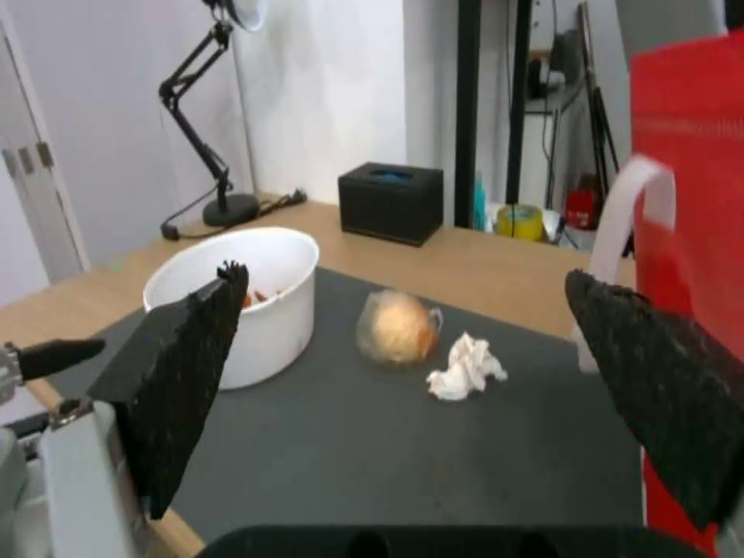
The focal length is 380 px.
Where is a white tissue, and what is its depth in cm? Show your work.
Location: (471, 361)
Edges: (428, 391), (490, 353)
Size in pixels = √((490 − 428)² + (391 − 353)²) = 73 px
Physical size ≈ 9.1 cm
Depth = focal length × physical size ÷ size in pixels = 380 × 9.1 ÷ 73 = 47.4 cm
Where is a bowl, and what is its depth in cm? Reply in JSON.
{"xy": [280, 256], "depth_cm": 60.5}
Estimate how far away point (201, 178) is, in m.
1.322
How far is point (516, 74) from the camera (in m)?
1.318
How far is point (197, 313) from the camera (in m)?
0.091
